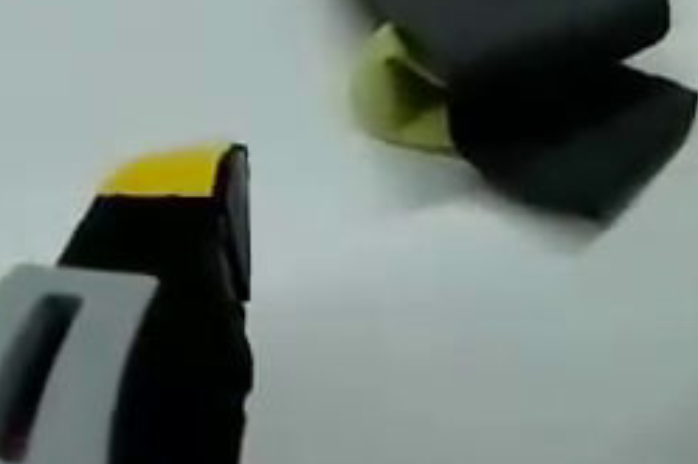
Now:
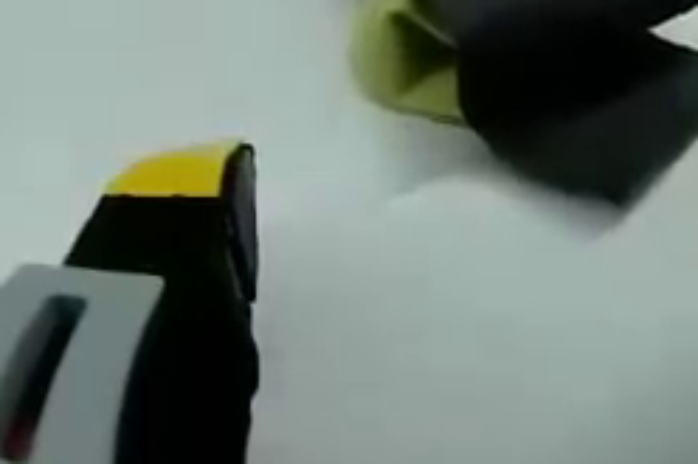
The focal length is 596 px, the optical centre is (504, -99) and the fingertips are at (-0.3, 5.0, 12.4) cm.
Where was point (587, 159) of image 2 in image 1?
[568, 183]
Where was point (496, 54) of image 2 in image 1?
[481, 90]
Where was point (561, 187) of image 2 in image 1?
[546, 209]
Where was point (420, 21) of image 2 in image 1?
[414, 66]
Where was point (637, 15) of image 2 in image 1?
[609, 49]
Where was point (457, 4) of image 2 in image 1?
[444, 47]
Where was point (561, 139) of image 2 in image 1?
[544, 165]
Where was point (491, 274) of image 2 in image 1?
[483, 289]
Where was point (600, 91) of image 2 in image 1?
[578, 119]
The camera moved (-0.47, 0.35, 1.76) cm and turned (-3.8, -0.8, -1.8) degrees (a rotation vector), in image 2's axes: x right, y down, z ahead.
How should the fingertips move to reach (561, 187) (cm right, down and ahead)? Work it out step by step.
Match in image 1: (546, 209)
Lens distortion: too large to triangulate
Depth by eye: about 16.5 cm
Right of the camera: about 1.7 cm
Down from the camera: about 8.7 cm
From the fingertips = (right, down, depth) - fingertips = (1.7, 8.7, 16.5) - (-0.3, 5.0, 12.4) = (2.0, 3.7, 4.1) cm
Between the fingers? no
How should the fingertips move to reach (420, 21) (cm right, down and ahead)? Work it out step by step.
Match in image 1: (414, 66)
Lens distortion: small
Corrected for the turn = (414, 66) rotated by (3.8, 0.8, 1.8) degrees = (419, 21)
Parallax in x = 419 - 420 = -1 px, too small to triangulate
Depth by eye: about 16.9 cm
Right of the camera = (x - centre x) * depth / focal length = (420 - 504) * 16.9 / 596 = -2.4 cm
Down from the camera = (y - centre y) * depth / focal length = (21 - (-99)) * 16.9 / 596 = 3.4 cm
From the fingertips = (right, down, depth) - fingertips = (-2.4, 3.4, 16.9) - (-0.3, 5.0, 12.4) = (-2.1, -1.6, 4.5) cm
Between the fingers? no
